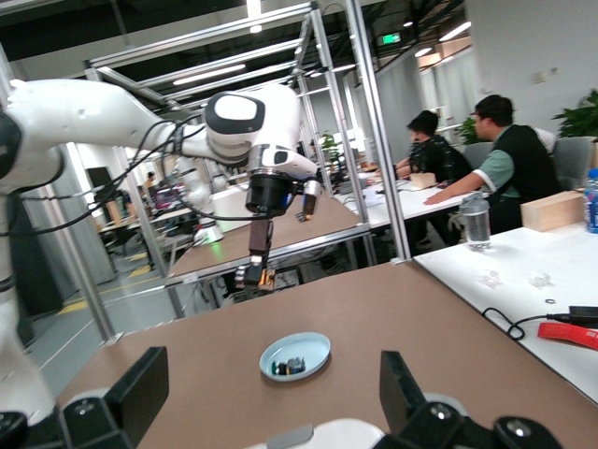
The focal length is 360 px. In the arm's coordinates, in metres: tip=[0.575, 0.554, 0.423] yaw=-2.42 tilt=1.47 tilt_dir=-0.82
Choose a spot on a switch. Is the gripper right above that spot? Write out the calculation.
Switch: at (254, 277)
Spot straight below the gripper: below the picture
Gap right in the picture ≈ -0.089 m
Gap up in the picture ≈ 0.417 m
Picture right, in the arm's axes = (cos(yaw), sin(yaw)) = (cos(-2.42), sin(-2.42)) = (-0.751, -0.661)
Picture up, in the arm's axes = (-sin(yaw), cos(yaw)) = (0.661, -0.751)
Move = gap right × picture right + gap up × picture up = -0.089 × (-0.751, -0.661) + 0.417 × (0.661, -0.751) = (0.342, -0.254) m
Goal = tip + move = (0.575, 0.554) + (0.342, -0.254) = (0.917, 0.300) m
Distance to move = √(0.342² + (-0.254)²) = 0.426 m
Lined up (within 0.02 m)? 0.426 ≥ 0.02, so no
